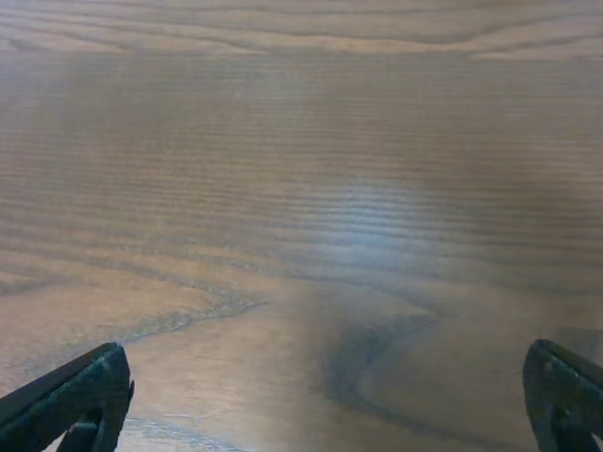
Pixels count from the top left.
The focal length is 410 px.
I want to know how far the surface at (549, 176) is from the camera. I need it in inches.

8.5 inches.

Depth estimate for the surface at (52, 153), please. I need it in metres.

0.261 metres.

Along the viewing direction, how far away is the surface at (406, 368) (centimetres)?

17.6 centimetres.

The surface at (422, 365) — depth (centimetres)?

17.6 centimetres.

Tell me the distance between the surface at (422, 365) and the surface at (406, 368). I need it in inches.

0.3 inches.

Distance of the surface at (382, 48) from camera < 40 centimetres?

Yes.

